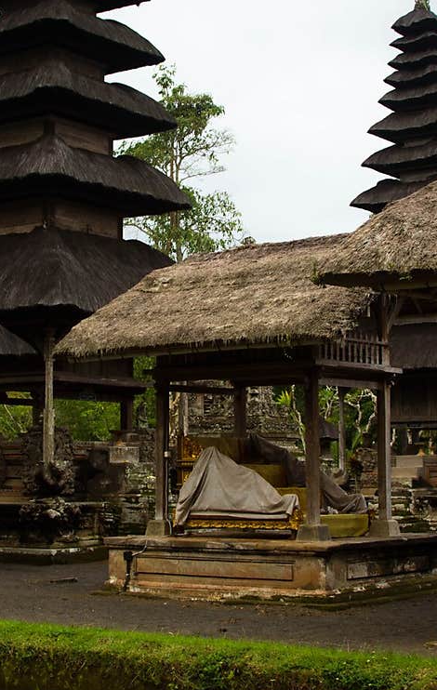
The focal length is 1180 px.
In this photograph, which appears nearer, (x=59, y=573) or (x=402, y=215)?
(x=402, y=215)

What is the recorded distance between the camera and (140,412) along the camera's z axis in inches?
1480

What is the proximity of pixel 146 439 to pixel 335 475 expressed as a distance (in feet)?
15.4

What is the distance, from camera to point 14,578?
17050mm

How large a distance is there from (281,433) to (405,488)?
4.53 m

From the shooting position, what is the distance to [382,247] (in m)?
10.2

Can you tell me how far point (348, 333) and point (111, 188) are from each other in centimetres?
980

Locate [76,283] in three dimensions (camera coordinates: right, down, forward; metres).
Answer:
(-2.56, -1.12, 21.13)

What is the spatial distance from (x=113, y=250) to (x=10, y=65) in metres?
4.90

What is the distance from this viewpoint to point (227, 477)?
1462cm

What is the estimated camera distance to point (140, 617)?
12.2m

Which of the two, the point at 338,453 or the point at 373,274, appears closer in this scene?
the point at 373,274

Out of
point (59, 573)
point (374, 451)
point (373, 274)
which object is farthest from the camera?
point (374, 451)

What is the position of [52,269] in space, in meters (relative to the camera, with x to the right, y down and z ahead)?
(-3.01, -1.38, 21.24)

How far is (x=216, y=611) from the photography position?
1307 cm

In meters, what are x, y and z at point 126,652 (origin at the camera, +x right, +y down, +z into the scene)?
(-0.71, 2.36, 9.08)

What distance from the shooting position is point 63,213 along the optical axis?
23.9 meters

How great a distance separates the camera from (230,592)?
45.6 feet

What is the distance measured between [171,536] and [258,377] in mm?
2294

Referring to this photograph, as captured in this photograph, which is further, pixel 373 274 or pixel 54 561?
pixel 54 561

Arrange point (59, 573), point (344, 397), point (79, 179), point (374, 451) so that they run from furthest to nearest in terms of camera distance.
point (344, 397) → point (374, 451) → point (79, 179) → point (59, 573)

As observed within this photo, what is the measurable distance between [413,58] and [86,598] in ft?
91.0

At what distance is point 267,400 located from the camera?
28319mm
